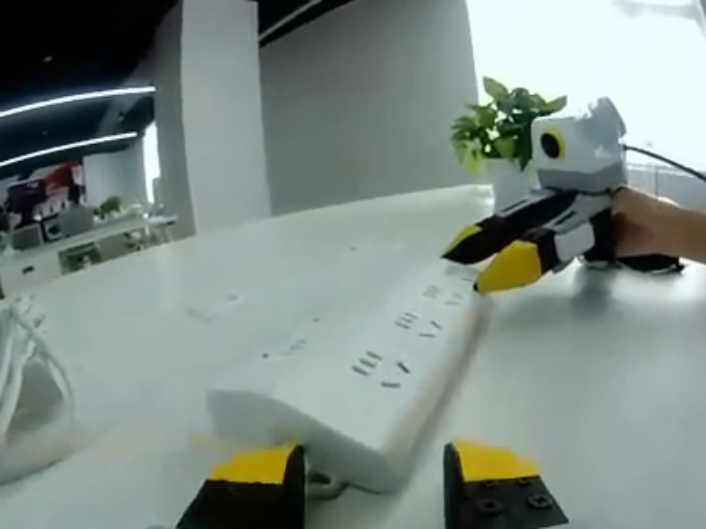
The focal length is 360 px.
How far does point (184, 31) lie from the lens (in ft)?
7.452

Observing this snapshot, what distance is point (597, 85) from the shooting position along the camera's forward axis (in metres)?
1.778

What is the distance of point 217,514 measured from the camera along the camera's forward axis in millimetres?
62

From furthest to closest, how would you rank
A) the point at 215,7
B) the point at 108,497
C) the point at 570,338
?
the point at 215,7, the point at 570,338, the point at 108,497

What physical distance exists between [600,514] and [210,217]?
2.948m

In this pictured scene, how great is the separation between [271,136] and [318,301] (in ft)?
13.259

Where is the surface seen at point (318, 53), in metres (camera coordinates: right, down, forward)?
(-0.380, -2.241, 3.290)

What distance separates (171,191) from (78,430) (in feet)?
9.845

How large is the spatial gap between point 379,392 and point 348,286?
0.799ft

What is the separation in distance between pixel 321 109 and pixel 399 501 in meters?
3.723

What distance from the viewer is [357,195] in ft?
11.147

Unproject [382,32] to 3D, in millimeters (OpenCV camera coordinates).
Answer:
(258, -2158, 2800)

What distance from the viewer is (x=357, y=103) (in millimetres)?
3147

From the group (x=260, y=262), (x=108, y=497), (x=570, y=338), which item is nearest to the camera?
(x=108, y=497)

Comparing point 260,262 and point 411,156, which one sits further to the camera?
point 411,156

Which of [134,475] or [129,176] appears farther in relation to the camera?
[129,176]

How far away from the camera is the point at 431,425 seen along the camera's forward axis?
153 millimetres

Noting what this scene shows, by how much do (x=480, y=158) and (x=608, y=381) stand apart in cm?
99.1

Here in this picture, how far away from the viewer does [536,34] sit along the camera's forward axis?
198.0cm

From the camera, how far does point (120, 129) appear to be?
4.497 metres

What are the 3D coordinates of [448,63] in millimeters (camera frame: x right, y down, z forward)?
(771, -1661, 2519)

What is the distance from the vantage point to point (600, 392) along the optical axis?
0.145 meters

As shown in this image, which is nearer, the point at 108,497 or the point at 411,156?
the point at 108,497
